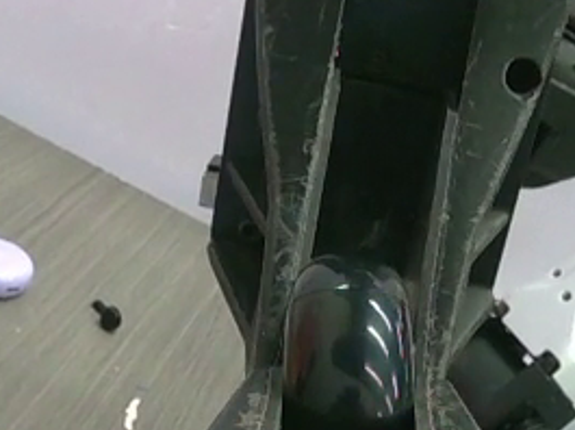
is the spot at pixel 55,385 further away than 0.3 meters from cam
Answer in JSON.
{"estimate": true}
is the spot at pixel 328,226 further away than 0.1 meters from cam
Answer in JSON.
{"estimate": true}
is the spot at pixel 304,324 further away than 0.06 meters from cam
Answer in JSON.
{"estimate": true}
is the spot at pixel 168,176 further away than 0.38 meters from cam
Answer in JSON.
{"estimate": true}
